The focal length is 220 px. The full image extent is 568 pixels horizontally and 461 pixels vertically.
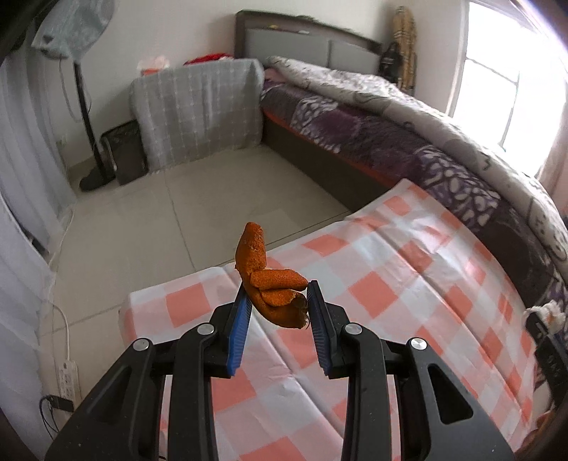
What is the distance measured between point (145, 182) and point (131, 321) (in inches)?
36.14

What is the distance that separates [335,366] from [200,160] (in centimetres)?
118.5

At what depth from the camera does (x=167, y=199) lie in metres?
0.830

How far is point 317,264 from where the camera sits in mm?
306

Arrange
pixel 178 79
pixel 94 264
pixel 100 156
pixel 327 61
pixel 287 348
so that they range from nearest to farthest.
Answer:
1. pixel 287 348
2. pixel 94 264
3. pixel 178 79
4. pixel 100 156
5. pixel 327 61

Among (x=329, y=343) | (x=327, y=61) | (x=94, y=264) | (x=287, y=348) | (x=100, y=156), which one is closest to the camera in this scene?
(x=329, y=343)

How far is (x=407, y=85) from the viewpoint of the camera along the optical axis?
67.63 inches

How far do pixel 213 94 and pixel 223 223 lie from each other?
67.1 cm

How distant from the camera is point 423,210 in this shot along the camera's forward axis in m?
0.418

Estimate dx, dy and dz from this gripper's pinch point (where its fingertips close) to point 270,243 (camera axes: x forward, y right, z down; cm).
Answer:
(56.8, -2.9, -0.9)

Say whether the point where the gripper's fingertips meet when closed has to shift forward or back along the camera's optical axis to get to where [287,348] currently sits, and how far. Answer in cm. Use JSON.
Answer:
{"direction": "forward", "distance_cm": 9.2}

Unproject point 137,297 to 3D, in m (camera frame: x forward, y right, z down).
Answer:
(0.254, -0.202, 0.088)

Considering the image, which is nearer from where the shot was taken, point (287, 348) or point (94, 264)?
point (287, 348)

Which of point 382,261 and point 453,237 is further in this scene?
point 453,237

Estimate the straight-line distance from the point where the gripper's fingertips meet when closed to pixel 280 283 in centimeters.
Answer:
3.3

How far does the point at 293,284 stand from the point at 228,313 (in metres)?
0.033

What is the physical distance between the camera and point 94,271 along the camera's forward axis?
554 millimetres

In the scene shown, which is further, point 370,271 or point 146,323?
point 370,271

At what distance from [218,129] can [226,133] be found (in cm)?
4.9

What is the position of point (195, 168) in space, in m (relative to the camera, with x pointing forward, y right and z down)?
(1.000, -0.418, -0.331)

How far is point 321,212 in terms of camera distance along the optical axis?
81.9cm

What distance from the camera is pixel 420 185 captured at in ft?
1.565

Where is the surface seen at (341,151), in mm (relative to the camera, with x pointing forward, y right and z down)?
(691, 212, -288)

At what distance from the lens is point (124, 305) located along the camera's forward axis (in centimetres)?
24.9

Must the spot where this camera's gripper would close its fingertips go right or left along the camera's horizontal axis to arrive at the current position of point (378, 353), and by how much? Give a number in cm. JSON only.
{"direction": "right", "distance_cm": 3.2}

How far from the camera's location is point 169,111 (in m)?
0.815

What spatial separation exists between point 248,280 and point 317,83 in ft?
3.517
